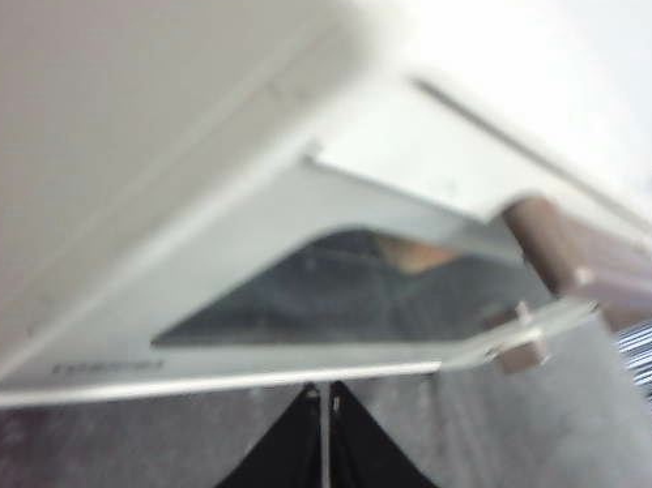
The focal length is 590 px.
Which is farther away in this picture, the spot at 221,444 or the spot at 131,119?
the spot at 221,444
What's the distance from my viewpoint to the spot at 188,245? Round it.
13 centimetres
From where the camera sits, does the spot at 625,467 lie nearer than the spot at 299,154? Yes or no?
no
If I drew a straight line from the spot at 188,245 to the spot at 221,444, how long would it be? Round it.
18 centimetres
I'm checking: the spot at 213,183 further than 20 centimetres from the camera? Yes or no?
no
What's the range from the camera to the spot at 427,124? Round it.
11 centimetres
